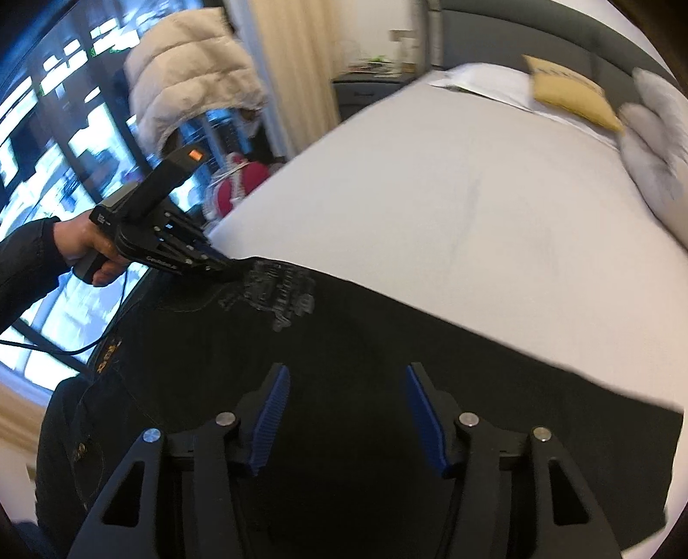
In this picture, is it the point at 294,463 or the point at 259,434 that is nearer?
the point at 259,434

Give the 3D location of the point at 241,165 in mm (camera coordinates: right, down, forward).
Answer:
(-420, -475, 977)

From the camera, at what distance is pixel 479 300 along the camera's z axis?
26.5 centimetres

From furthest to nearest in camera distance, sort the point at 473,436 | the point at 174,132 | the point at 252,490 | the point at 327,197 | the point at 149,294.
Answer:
1. the point at 174,132
2. the point at 327,197
3. the point at 149,294
4. the point at 252,490
5. the point at 473,436

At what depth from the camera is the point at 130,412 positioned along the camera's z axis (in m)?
0.18

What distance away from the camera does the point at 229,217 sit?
0.42 metres

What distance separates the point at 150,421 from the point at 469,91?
1372 mm

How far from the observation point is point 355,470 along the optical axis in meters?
0.15

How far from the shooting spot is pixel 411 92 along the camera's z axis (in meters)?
0.81

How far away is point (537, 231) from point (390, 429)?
13.56 inches

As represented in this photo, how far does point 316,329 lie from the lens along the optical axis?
0.731 feet

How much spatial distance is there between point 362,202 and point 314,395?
29.0 centimetres

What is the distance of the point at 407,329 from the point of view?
0.21 meters

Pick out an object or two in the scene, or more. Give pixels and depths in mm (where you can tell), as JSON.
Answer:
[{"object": "yellow cushion", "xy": [569, 92]}, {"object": "grey fluffy pillow", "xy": [660, 142]}, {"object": "pants", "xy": [344, 328], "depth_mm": 219}, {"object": "white puffy jacket", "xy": [193, 73]}, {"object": "emblem", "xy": [279, 289], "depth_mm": 250}]

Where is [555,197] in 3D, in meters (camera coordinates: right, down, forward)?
(0.389, -0.159, 0.360)

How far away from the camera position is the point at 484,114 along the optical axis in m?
0.63

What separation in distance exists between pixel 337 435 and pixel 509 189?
1.477 ft

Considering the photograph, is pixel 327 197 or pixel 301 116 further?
pixel 301 116
